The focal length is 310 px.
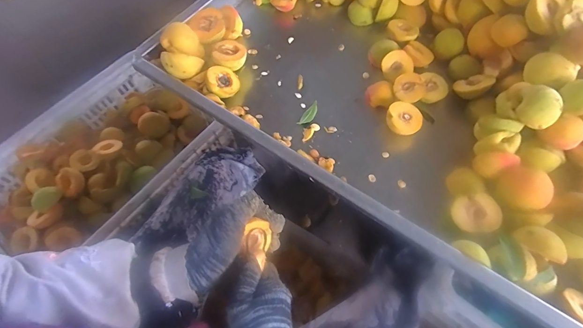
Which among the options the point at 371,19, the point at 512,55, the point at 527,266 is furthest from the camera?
the point at 371,19

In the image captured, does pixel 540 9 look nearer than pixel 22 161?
Yes

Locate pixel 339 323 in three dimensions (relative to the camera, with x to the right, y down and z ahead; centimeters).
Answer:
(6.4, 20.9, 39.9)

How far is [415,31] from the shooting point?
607 mm

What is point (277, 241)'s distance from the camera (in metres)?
0.389

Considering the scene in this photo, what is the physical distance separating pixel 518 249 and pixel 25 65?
1963 mm

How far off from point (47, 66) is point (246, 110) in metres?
1.458

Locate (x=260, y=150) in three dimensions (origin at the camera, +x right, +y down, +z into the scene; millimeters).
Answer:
(-70, -31, 715)

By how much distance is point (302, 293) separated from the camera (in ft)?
2.002

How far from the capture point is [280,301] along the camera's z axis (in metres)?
0.326

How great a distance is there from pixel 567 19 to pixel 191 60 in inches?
23.17

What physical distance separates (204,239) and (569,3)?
0.594m

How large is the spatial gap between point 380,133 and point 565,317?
1.121ft

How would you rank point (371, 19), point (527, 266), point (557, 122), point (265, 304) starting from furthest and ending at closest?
point (371, 19) → point (557, 122) → point (527, 266) → point (265, 304)

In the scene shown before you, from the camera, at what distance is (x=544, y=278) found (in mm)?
371

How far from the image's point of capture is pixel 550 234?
0.373 meters

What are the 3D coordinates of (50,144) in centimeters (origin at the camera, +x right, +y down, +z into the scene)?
(-55.3, -4.4, 73.3)

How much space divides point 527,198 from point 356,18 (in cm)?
46.9

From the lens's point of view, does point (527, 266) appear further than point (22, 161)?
No

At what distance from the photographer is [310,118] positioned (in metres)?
0.549

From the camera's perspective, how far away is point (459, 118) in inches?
22.17

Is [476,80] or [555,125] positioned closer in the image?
[555,125]

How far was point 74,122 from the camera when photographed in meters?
0.766
